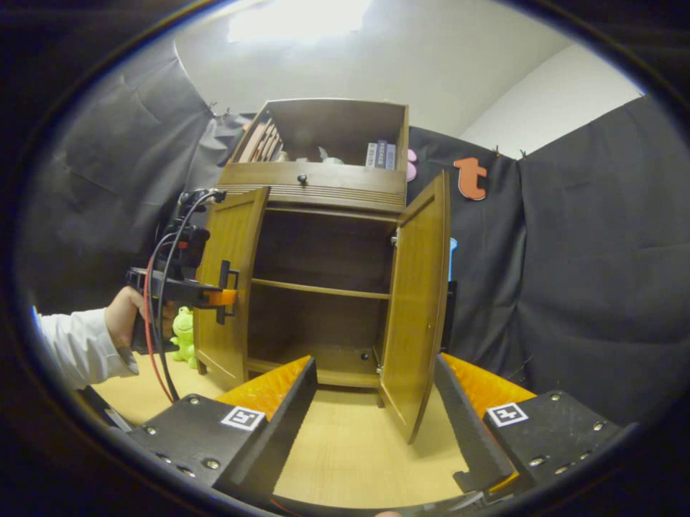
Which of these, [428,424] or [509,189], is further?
[509,189]

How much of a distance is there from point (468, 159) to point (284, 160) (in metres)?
0.94

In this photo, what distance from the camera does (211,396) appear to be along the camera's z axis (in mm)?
444

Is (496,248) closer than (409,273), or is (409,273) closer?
(409,273)

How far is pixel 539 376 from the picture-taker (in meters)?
0.59

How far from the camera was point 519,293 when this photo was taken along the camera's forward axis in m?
0.84

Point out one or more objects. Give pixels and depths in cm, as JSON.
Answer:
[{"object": "brown wooden double-door shoe cabinet", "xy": [325, 280], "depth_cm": 83.7}]

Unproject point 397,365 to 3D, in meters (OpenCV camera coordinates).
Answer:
(0.095, 0.233, 0.390)

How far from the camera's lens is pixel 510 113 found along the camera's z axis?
1.11 metres

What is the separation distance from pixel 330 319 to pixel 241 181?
2.037 feet

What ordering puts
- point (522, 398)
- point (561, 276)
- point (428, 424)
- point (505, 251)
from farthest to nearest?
point (505, 251), point (561, 276), point (428, 424), point (522, 398)

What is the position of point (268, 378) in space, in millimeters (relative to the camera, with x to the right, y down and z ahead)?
(-49, 81, 117)

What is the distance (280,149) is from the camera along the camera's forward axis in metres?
0.96

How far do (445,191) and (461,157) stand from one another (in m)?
1.01

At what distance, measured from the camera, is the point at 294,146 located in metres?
0.99

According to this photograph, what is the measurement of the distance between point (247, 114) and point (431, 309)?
1321 mm

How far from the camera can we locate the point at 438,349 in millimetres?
251

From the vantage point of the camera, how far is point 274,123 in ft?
2.69
